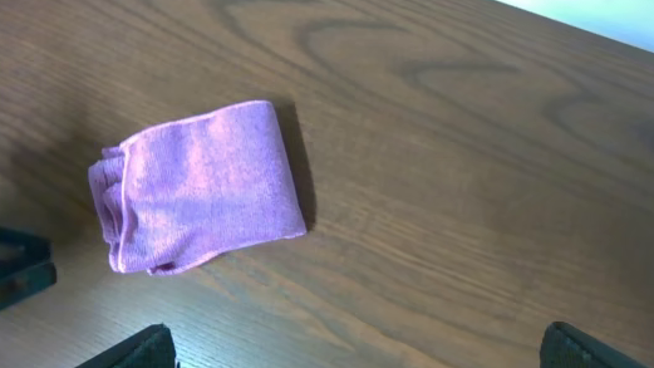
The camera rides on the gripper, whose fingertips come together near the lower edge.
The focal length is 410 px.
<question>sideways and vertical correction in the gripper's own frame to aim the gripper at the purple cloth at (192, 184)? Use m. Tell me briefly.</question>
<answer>You'd move 0.135 m to the left and 0.055 m down.</answer>
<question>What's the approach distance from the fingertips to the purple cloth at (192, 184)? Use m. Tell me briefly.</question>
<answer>0.246 m from the fingertips.</answer>
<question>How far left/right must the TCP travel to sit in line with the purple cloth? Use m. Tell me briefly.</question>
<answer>Probably 0.135 m to the left.</answer>
